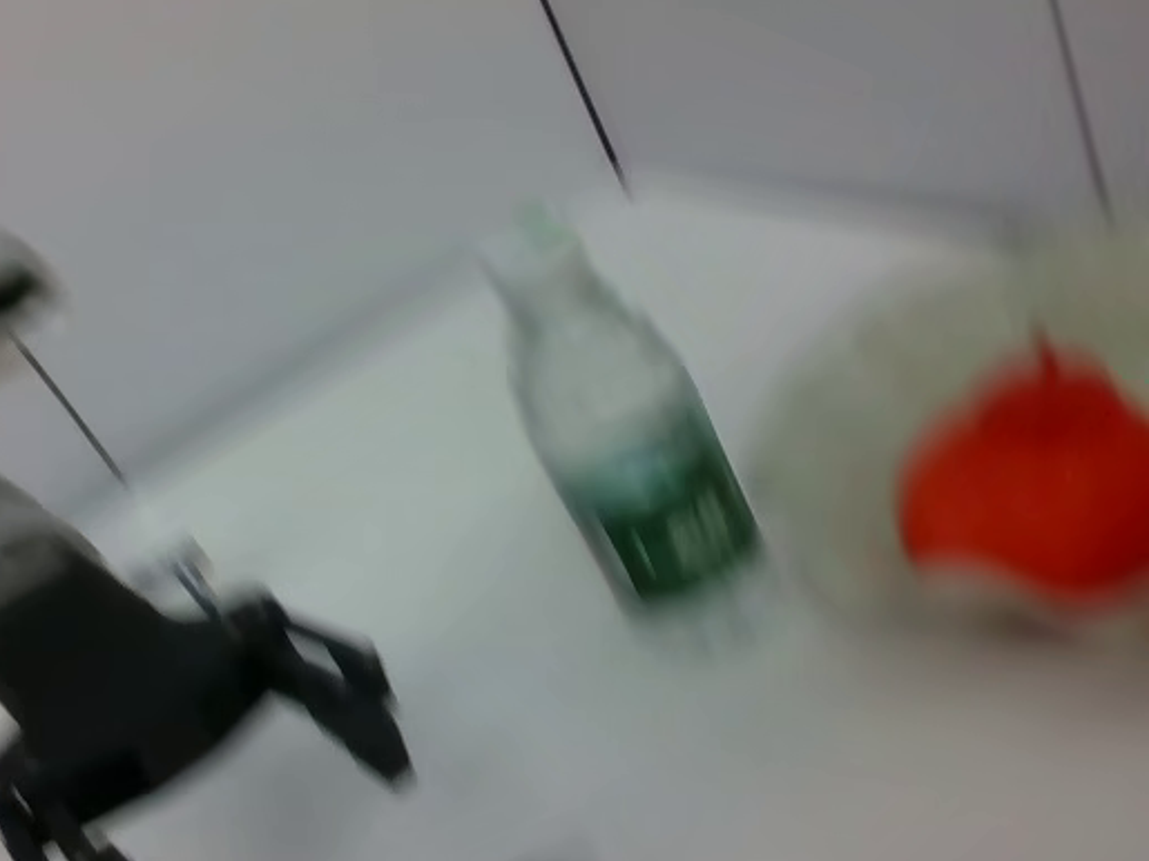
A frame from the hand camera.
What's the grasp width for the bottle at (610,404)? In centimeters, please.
5.7 cm
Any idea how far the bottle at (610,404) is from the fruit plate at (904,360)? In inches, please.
5.6 in
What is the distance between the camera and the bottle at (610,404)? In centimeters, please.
44.4 cm
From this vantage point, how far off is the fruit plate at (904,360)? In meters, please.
0.517 m
